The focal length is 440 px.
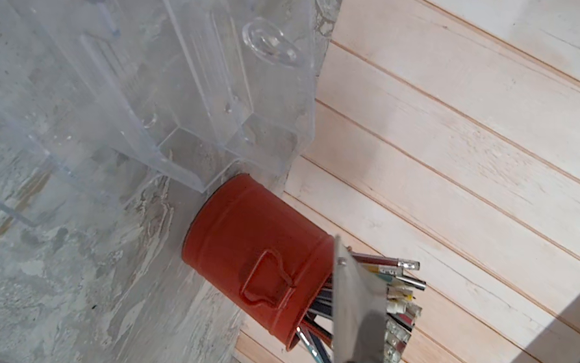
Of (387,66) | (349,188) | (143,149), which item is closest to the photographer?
(143,149)

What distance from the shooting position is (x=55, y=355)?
0.317 metres

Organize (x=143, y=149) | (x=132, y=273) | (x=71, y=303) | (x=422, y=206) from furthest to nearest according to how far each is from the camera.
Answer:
(x=422, y=206) → (x=132, y=273) → (x=71, y=303) → (x=143, y=149)

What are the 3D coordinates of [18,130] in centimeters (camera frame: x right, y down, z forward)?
(-11.2, -2.1, 19.4)

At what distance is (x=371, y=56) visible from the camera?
436 millimetres

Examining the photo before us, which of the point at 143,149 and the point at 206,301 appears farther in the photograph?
the point at 206,301

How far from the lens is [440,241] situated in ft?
1.635

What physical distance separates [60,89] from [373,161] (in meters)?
0.356

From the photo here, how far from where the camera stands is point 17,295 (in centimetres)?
25.2

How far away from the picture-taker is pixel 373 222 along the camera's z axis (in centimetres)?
53.8

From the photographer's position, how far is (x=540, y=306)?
0.467 metres

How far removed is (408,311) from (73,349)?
0.787 ft

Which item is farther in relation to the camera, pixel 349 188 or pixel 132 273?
pixel 349 188

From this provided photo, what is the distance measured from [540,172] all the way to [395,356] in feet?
0.702

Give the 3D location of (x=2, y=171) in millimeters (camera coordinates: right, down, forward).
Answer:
(-120, -5, 200)

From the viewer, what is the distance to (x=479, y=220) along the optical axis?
45.7 cm

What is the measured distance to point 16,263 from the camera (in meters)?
0.239

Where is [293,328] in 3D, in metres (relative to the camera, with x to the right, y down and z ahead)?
(0.005, 0.103, 0.345)

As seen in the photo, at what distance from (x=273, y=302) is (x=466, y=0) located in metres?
0.288

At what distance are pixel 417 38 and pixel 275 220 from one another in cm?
20.9

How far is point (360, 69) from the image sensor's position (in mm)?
452

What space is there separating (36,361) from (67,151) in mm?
150

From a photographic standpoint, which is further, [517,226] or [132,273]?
[517,226]
